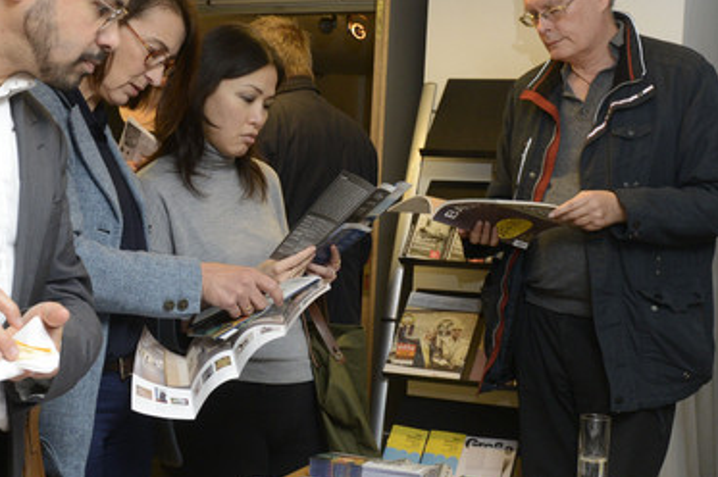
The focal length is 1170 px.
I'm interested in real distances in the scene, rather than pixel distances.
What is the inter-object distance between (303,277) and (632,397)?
1.06m

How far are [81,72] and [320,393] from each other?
4.54 feet

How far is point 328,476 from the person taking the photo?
2.17m

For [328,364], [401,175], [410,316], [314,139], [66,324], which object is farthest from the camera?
[401,175]

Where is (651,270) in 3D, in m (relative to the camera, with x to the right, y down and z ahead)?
(0.74, 0.08, 3.02)

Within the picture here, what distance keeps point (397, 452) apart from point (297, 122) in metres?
1.30

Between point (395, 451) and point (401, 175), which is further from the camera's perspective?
point (401, 175)

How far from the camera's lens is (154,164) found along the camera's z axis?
8.39 ft

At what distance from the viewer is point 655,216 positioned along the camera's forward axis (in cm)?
293

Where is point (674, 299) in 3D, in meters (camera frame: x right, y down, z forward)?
(0.81, 0.16, 3.03)

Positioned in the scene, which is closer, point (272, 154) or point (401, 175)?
point (272, 154)

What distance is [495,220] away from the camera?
3043 mm

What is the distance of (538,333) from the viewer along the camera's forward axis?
311 cm

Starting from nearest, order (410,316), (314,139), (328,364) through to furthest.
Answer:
(328,364)
(314,139)
(410,316)

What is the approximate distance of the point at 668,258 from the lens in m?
3.06

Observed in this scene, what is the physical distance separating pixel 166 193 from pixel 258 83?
313 millimetres

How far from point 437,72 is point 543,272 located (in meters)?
1.84

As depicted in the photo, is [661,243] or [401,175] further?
[401,175]

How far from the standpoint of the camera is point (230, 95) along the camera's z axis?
2541mm

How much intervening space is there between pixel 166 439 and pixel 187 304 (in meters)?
0.32

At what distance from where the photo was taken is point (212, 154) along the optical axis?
260 centimetres

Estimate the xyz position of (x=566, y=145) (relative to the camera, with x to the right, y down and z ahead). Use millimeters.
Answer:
(553, -247, 3174)

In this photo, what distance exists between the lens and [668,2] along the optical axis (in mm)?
4429
